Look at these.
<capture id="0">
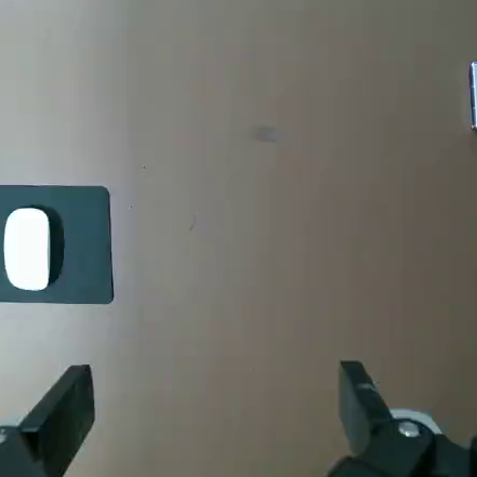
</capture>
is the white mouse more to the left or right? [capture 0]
left

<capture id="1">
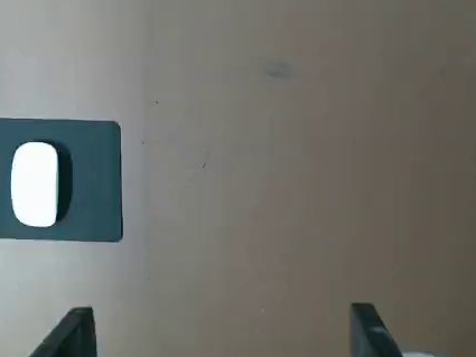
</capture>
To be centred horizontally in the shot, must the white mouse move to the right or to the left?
right

